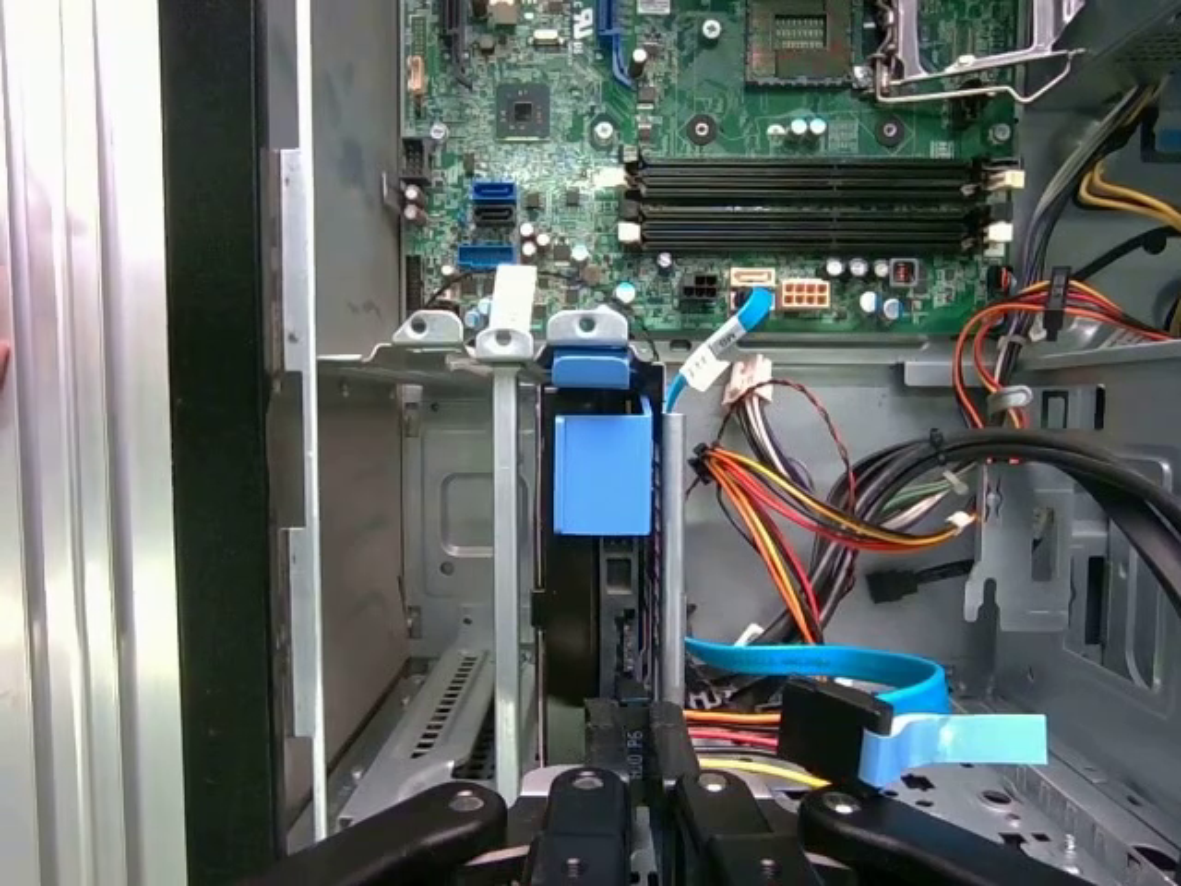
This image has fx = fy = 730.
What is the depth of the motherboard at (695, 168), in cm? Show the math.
Real size: about 23.5 cm
Edge pixels: (401, 168), (1012, 168)
Size in the image = 1012 - 401 = 611 px
Depth = focal length * real size / size in the image = 730 * 23.5 / 611 = 28.1 cm
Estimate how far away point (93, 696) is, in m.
0.326
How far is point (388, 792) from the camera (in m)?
0.187
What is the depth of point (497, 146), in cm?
28.9
